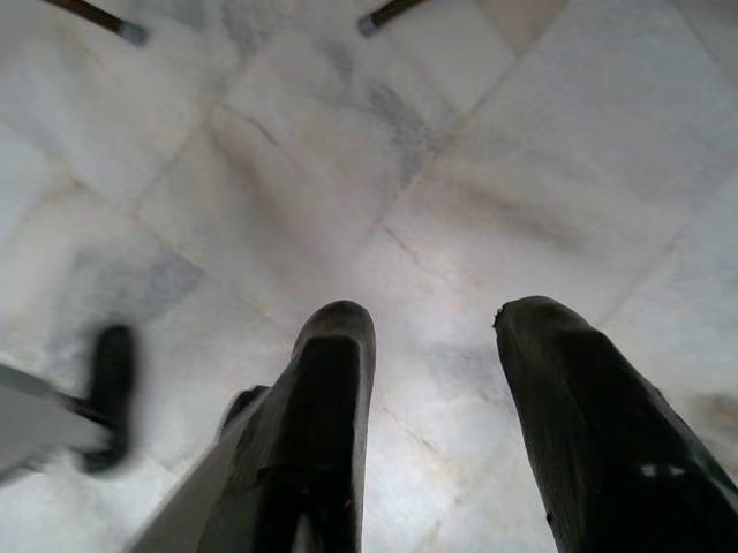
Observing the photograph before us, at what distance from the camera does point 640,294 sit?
2.095 feet

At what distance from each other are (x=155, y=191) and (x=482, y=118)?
472mm

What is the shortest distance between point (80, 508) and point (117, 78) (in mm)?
603

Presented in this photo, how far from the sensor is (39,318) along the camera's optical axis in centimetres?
65.3

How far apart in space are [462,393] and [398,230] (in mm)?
240

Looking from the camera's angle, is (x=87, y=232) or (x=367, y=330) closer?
(x=367, y=330)

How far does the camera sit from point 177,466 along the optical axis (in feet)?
2.101

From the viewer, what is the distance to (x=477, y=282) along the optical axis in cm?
64.3

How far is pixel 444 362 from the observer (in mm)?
641

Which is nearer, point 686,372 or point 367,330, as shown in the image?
point 367,330

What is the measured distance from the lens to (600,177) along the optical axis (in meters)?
0.644

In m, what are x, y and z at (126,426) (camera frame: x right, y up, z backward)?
(-0.335, -0.214, -0.644)

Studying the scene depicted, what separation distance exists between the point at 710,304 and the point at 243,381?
2.134 feet

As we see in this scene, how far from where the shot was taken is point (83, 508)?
64.0 centimetres

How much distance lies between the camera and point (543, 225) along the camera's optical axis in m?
0.643

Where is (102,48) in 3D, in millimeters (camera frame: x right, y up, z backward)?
(-381, 319, -664)

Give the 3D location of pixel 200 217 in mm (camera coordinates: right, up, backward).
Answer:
(-237, 77, -655)

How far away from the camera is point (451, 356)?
64.1 cm

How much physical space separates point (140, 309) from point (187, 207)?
156 mm

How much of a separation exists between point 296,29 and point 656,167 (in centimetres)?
54.0

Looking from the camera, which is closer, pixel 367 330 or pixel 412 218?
pixel 367 330
